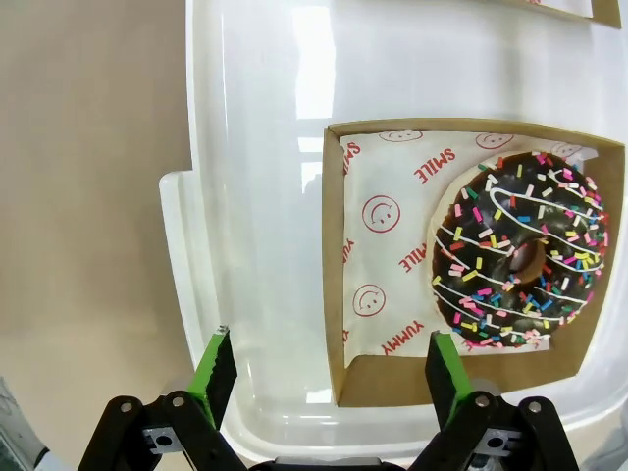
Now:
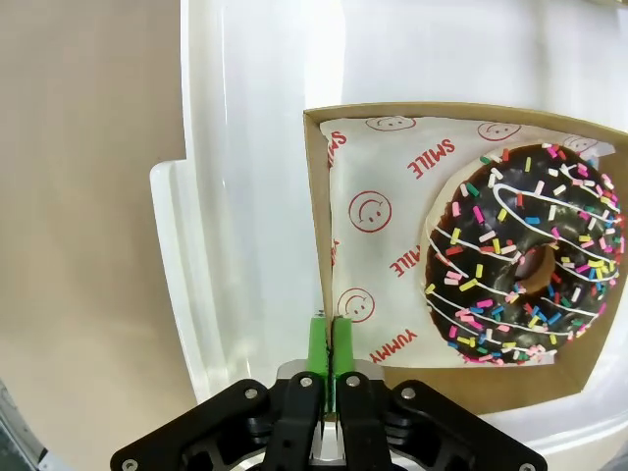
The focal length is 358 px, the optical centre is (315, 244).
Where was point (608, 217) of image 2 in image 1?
[592, 214]
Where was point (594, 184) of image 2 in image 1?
[578, 186]
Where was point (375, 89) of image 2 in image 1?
[385, 105]
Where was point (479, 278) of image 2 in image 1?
[479, 269]
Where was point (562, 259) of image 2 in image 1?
[552, 252]
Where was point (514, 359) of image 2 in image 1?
[512, 342]
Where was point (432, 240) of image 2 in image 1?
[437, 238]
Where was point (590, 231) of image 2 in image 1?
[575, 227]
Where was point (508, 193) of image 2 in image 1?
[503, 196]
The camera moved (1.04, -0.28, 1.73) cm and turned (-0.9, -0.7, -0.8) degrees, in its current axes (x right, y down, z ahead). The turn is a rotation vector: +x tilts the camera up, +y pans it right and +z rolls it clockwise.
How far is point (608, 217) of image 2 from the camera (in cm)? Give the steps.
Match in image 1: (592, 214)
Lens distortion: too large to triangulate
Estimated depth ≈ 10.2 cm
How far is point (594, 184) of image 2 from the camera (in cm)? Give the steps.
Match in image 1: (578, 186)
Lens distortion: too large to triangulate
Estimated depth ≈ 10.1 cm
